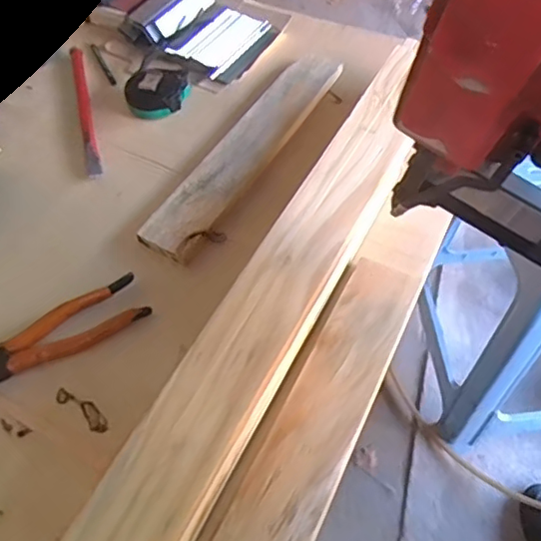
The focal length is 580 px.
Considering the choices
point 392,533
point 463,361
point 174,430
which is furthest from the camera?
point 463,361

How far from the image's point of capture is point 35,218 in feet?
1.986

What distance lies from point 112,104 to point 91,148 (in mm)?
83

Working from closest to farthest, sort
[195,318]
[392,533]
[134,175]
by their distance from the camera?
[195,318]
[134,175]
[392,533]

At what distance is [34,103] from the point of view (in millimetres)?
710

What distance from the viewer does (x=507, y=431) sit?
1055mm

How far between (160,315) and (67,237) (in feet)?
0.473

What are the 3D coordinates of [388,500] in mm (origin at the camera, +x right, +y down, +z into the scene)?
(206, 401, 1006)

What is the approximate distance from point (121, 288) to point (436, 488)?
0.735m

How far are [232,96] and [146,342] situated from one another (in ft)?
1.125

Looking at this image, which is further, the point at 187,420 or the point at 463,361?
the point at 463,361

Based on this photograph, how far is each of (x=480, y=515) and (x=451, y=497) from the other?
53mm

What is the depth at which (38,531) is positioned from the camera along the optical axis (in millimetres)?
432

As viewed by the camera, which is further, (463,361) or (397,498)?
(463,361)

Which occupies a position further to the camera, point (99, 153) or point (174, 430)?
point (99, 153)

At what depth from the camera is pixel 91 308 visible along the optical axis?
0.526m

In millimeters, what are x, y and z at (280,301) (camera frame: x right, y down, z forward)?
(8, 25, 464)

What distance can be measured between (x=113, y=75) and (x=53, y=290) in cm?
33.4

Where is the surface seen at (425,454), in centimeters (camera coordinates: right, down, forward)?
(28.1, 33.3, 104.5)

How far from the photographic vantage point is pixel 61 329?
514mm

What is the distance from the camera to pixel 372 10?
1.736m

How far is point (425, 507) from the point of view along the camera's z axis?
99.5 centimetres

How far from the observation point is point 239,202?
600mm
